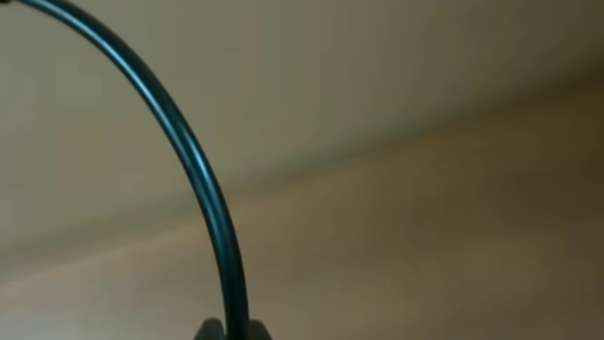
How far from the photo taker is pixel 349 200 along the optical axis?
503mm

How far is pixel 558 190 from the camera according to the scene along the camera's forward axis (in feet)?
1.584

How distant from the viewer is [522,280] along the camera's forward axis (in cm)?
43.9

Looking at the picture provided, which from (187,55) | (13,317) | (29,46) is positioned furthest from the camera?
(13,317)

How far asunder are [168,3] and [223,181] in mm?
235

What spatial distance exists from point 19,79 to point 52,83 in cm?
2.6

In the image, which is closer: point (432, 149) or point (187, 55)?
point (187, 55)

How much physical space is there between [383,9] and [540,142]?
0.744 feet

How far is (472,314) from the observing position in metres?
0.428

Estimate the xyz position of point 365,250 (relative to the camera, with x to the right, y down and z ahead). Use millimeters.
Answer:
(60, 79, 470)

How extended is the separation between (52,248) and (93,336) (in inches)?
5.06

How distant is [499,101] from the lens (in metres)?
0.549

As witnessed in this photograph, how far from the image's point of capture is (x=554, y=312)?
0.423 meters

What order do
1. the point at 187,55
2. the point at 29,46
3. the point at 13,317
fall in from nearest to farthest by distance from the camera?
1. the point at 29,46
2. the point at 187,55
3. the point at 13,317

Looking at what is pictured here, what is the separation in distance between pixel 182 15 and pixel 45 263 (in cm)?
34.0

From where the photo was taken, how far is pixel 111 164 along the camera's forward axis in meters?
0.464

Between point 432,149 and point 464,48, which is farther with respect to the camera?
point 432,149

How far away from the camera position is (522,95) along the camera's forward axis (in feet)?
1.800

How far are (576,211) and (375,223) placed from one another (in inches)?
7.11

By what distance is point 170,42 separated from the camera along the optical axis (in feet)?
1.224

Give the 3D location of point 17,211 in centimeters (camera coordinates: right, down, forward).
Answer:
(-31.7, 4.7, 47.9)

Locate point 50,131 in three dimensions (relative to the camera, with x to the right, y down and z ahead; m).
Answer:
(-0.234, -0.036, 0.405)

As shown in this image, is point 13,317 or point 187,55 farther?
point 13,317
